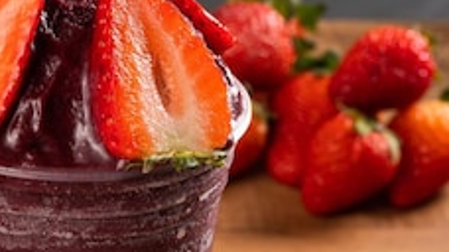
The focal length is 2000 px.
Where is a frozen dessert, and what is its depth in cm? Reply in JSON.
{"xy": [64, 201], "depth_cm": 47.2}
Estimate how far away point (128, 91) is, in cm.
46.4
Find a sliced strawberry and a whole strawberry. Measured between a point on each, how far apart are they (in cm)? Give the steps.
Sliced strawberry: pixel (152, 75), depth ≈ 47.3 cm
Whole strawberry: pixel (296, 125), depth ≈ 74.9 cm
Difference across the image ≈ 7.0 cm
Depth difference = 74.9 - 47.3 = 27.6 cm
Total distance = sqrt(difference across the image^2 + depth difference^2) = sqrt(7.0^2 + 27.6^2) = 28.5 cm
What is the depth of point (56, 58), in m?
0.474
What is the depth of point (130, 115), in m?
0.462
